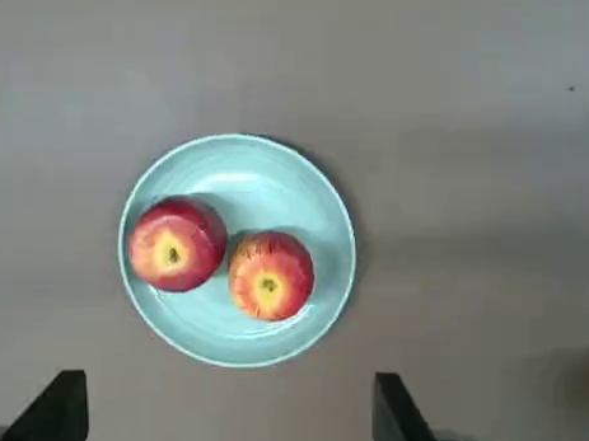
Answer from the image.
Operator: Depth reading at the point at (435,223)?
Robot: Approximately 16.6 inches.
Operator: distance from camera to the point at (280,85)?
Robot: About 16.1 inches.
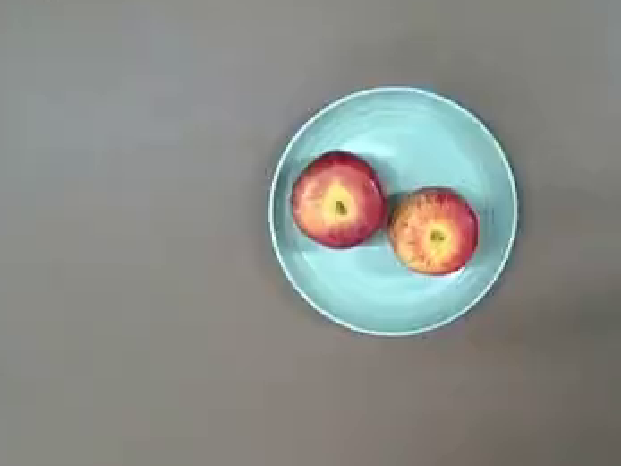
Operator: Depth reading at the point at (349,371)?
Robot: Approximately 23.8 inches.
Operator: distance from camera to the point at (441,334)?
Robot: About 23.4 inches.
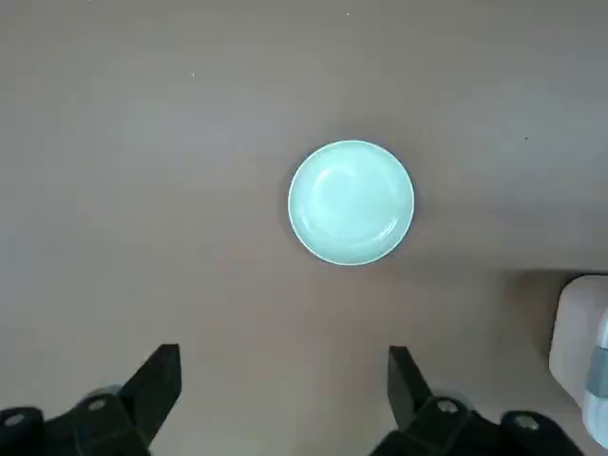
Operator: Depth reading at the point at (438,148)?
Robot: Approximately 23.2 inches.
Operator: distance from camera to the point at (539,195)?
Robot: About 23.2 inches.
